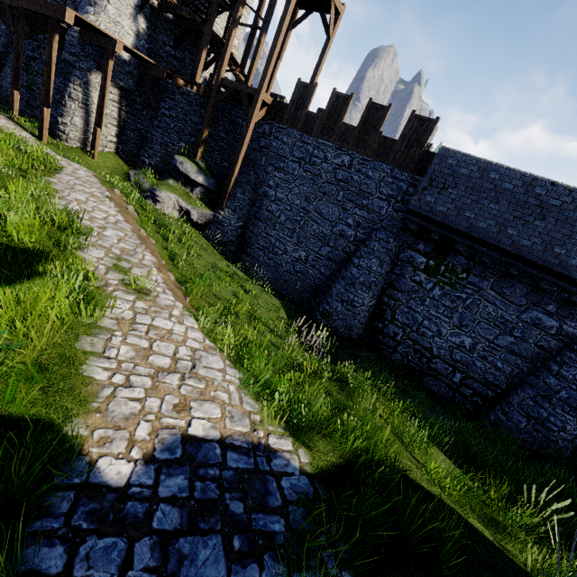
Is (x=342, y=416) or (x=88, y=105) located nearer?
(x=342, y=416)

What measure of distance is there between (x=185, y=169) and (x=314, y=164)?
718cm

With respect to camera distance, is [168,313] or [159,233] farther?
[159,233]

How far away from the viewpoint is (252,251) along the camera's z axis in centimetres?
1683

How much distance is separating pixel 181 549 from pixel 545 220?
13141 mm

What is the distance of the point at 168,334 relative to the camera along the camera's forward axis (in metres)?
5.02

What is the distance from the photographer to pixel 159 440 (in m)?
3.24

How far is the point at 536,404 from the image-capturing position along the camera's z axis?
32.4 ft

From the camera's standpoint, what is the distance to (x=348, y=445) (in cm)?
440

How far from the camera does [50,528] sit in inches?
89.6

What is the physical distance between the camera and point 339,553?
2889 mm

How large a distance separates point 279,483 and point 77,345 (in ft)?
10.6

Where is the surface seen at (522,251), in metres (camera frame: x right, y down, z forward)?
(8.39, -1.31, 10.34)

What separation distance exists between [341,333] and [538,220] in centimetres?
823

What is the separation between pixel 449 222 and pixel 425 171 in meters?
2.41

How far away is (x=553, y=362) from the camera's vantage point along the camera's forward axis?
10.2 metres

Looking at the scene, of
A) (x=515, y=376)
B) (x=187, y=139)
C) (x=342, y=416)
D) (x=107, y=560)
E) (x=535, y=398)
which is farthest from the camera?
(x=187, y=139)

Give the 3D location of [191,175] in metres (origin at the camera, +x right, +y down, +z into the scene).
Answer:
(-5.39, -6.29, 16.05)

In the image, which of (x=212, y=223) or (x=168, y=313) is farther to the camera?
(x=212, y=223)

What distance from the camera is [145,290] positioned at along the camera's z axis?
19.5 feet

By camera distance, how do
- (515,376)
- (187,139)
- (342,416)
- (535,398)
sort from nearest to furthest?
(342,416), (535,398), (515,376), (187,139)

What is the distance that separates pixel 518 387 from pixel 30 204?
623 inches

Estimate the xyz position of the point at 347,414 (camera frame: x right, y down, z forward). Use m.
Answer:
(1.05, 2.25, 5.15)
